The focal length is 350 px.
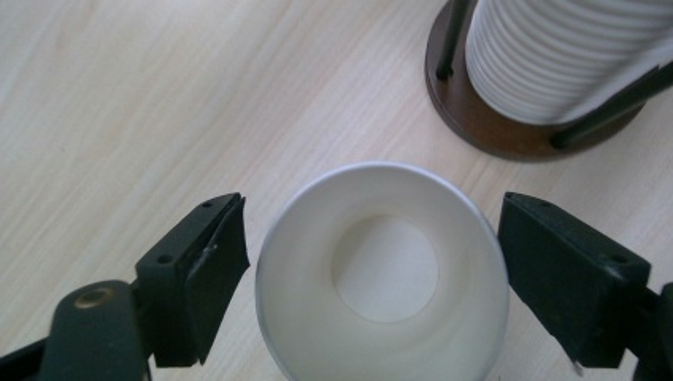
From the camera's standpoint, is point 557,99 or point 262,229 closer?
point 557,99

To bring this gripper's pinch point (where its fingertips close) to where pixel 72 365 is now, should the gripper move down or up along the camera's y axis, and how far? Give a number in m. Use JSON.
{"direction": "down", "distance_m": 0.017}

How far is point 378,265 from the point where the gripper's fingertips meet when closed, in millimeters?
58

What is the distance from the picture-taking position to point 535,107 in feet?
0.495

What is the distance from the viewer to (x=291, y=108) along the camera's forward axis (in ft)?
0.629

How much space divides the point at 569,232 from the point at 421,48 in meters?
0.145

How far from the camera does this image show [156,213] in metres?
0.192

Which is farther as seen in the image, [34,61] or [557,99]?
[34,61]

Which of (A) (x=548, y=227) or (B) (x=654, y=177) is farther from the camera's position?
(B) (x=654, y=177)

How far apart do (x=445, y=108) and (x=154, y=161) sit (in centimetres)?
16.3

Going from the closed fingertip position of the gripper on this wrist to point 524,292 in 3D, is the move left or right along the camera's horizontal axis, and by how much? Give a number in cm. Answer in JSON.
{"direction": "right", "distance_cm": 3.7}

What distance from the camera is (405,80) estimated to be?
187 mm

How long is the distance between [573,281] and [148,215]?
19.7 centimetres

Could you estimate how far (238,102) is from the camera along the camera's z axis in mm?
196

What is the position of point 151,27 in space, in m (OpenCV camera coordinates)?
(-0.115, -0.101, 0.212)

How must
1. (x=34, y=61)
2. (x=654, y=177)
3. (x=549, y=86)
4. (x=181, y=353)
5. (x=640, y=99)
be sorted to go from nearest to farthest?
(x=181, y=353) → (x=640, y=99) → (x=549, y=86) → (x=654, y=177) → (x=34, y=61)

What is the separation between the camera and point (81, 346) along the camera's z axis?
0.169ft

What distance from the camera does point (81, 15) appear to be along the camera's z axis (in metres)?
0.220

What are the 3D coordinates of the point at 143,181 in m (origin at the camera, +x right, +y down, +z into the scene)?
(-0.110, -0.005, 0.196)

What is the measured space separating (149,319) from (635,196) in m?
0.206

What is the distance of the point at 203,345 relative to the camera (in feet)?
0.233

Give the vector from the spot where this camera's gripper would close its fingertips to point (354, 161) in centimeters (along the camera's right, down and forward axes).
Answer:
(0.0, -2.3, 7.0)

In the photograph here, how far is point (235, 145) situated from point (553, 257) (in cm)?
16.2

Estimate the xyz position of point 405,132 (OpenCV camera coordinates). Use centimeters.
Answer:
(3.6, -3.1, 18.2)

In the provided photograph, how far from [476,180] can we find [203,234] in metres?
0.142

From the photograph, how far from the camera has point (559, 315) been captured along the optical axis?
72mm

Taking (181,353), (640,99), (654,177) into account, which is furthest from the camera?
(654,177)
